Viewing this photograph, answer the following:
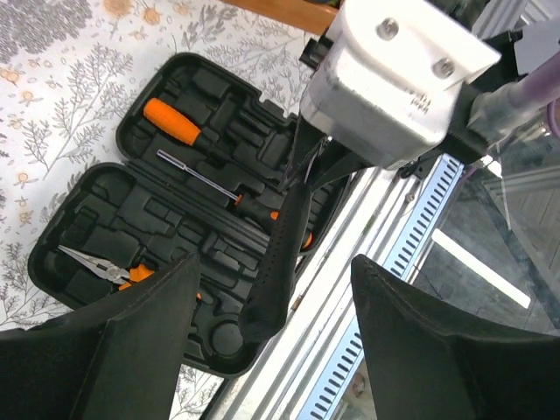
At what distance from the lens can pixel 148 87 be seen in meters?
0.36

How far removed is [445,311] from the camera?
8.3 cm

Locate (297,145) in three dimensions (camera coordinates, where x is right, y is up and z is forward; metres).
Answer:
(0.009, 0.042, 0.208)

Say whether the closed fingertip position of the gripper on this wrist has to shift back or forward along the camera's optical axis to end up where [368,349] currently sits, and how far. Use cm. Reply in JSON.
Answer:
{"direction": "back", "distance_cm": 3.2}

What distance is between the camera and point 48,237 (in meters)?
0.33

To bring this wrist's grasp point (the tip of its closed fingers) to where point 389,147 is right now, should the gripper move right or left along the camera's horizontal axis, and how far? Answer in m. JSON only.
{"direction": "right", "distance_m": 0.037}

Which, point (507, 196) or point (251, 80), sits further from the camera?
point (507, 196)

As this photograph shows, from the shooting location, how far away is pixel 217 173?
15.05 inches

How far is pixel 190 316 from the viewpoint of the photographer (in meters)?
0.13

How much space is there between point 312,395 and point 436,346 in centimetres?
39.9

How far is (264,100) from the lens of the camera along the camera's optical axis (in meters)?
0.43

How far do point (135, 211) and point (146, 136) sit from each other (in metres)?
0.09

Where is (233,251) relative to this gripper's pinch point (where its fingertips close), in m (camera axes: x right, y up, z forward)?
(-0.052, -0.023, 0.235)

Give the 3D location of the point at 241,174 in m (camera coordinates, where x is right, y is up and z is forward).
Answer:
(-0.046, 0.046, 0.389)

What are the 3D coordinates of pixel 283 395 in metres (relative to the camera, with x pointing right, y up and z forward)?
(0.002, -0.216, 0.406)

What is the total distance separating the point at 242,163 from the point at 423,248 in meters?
0.28

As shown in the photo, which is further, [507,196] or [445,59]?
[507,196]

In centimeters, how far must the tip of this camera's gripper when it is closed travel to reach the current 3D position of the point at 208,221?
23.3

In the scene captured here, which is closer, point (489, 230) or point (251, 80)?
point (251, 80)

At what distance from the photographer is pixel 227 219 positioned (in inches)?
14.78

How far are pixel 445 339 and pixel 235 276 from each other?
1.125 feet

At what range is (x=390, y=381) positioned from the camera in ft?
0.31

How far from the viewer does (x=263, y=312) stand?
0.12 meters

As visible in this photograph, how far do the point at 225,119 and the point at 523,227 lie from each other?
1.584 feet

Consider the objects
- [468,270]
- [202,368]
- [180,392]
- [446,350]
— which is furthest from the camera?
[468,270]

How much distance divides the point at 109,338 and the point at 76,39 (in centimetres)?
42.6

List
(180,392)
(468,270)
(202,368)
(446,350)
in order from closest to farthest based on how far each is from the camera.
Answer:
(446,350) → (202,368) → (180,392) → (468,270)
